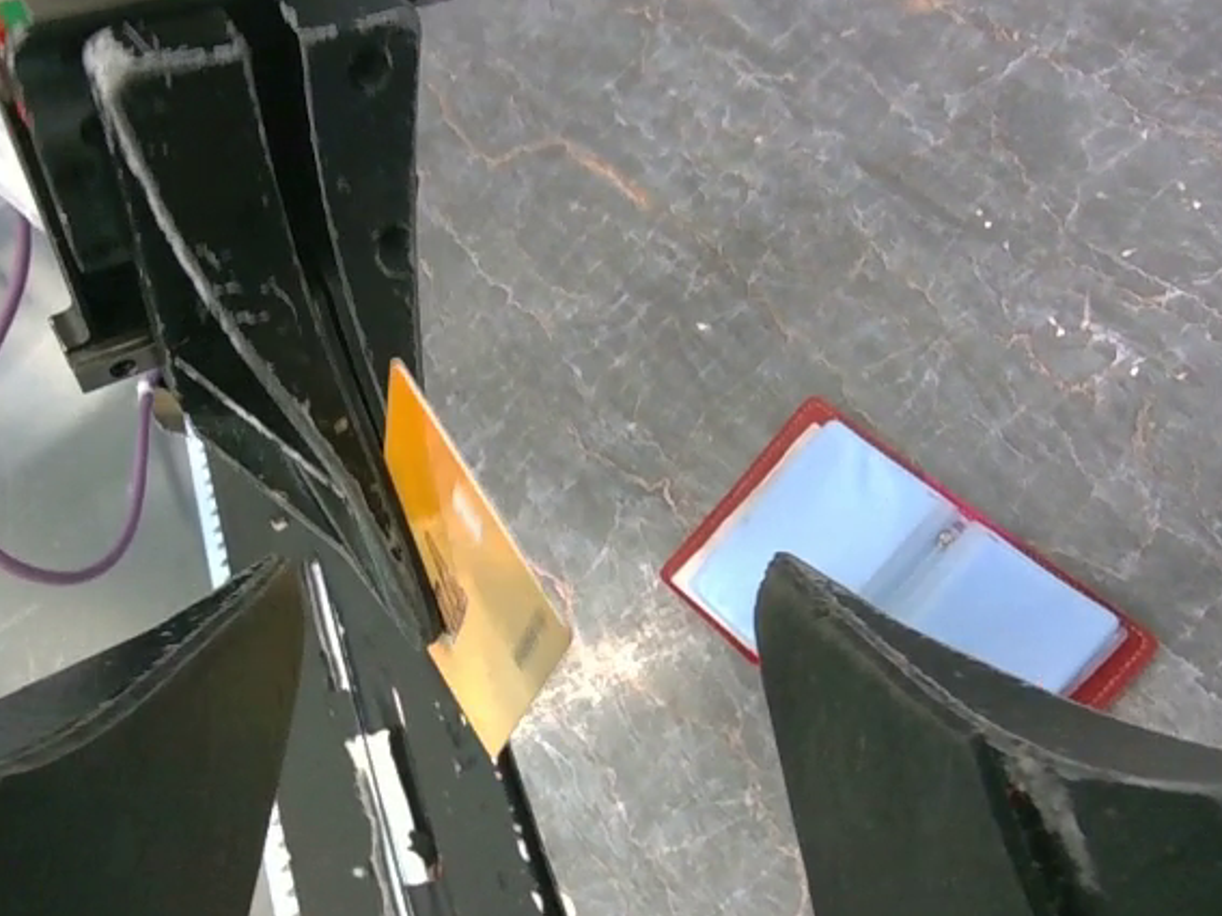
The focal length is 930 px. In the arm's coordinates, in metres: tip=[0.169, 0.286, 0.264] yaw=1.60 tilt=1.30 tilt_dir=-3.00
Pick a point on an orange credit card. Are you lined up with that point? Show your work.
Orange credit card: pixel (501, 647)
Going straight down, the gripper lands at: (779, 737)
Error right in the picture: about -0.016 m
Error up in the picture: about -0.007 m (as if seen from straight overhead; perspective puts the point's pixel above the landing spot)
Picture right, in the arm's axes = (cos(yaw), sin(yaw)) = (cos(1.60), sin(1.60)) = (-0.029, 1.000)
Picture up, in the arm's axes = (-sin(yaw), cos(yaw)) = (-1.000, -0.029)
Move = error right * picture right + error up * picture up = -0.016 * (-0.029, 1.000) + (-0.007) * (-1.000, -0.029) = (0.007, -0.016) m
New position = tip + move = (0.169, 0.286) + (0.007, -0.016) = (0.176, 0.270) m
Distance to move = sqrt(0.007^2 + (-0.016)^2) = 0.017 m
Lined up (within 0.02 m)? 0.017 < 0.02, so yes
